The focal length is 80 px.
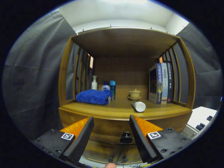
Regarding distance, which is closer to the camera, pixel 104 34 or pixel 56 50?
pixel 104 34

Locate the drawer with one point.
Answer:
(105, 129)

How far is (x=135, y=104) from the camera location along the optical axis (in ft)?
0.863

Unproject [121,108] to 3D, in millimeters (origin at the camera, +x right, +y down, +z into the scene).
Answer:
(40, 115, 292)

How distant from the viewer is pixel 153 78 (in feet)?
1.418

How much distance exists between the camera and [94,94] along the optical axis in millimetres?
372

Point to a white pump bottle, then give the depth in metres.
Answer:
(94,83), 0.568 metres

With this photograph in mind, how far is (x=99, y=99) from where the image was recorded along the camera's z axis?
0.337 meters

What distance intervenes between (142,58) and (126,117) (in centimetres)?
55.4

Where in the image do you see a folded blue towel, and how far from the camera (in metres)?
(94,97), 0.349 metres

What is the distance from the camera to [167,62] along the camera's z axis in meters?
0.345

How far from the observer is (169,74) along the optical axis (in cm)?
33.7

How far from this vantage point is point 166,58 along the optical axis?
396 mm

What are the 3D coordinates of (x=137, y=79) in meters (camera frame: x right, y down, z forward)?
(0.194, -0.042, 0.570)

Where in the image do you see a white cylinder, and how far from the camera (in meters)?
(139,106), 0.238 meters

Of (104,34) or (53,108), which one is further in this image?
(53,108)

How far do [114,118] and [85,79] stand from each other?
0.361 meters

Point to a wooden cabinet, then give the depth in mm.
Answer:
[65, 77], 297 mm

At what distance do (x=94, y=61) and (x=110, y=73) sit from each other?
0.189m

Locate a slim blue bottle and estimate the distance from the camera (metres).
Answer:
(113, 88), 0.537 metres

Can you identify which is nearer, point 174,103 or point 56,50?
point 174,103

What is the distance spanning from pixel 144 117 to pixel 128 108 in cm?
9.9

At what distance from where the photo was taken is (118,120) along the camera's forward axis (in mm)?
195
